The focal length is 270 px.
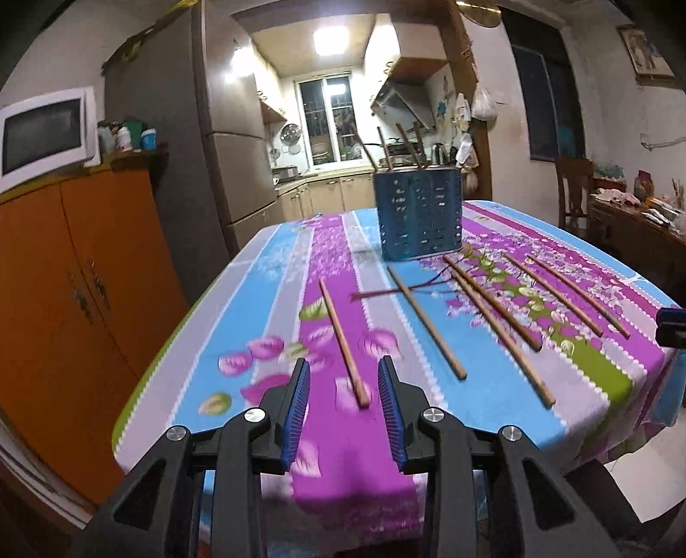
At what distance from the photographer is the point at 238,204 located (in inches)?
37.47

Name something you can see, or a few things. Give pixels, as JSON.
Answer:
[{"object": "counter", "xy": [309, 176]}]

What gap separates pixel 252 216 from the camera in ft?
3.471

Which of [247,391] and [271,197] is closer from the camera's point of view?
[247,391]

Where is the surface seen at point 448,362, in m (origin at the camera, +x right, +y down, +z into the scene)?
(0.091, 0.071, 0.210)

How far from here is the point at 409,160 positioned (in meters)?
2.189

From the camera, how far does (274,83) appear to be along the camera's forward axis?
2.546m

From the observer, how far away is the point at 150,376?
0.778 feet

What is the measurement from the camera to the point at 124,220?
2.024ft

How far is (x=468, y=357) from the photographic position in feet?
0.691

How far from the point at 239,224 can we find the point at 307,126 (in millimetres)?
3076

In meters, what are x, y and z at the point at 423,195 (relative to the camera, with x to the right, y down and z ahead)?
(0.121, -0.126, 0.378)

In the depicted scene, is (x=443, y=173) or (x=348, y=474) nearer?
(x=348, y=474)

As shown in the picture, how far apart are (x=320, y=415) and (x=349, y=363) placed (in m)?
0.057

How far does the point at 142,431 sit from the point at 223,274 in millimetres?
364

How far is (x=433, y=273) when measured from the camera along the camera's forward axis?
36.6 cm

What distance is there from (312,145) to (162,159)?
3.020m

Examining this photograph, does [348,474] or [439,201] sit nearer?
[348,474]
